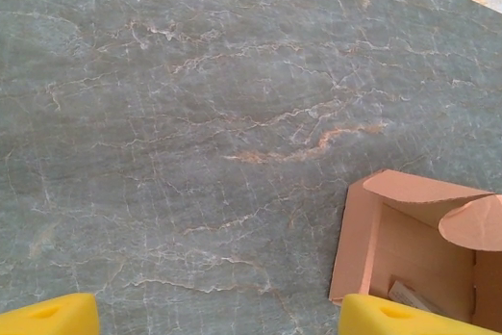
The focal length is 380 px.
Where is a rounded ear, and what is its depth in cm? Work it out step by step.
Pixel: (490, 222)
Edges: (482, 198), (482, 249)
Span in the image = 249 - 198 = 51 px
Actual span ≈ 2.6 cm
Depth = focal length * actual span / span in the image = 380 * 2.6 / 51 = 19.4 cm
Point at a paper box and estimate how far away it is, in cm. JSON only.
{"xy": [450, 240], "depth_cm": 20.5}
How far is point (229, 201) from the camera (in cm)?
28.8
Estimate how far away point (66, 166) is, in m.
0.256
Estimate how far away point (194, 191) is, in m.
0.282
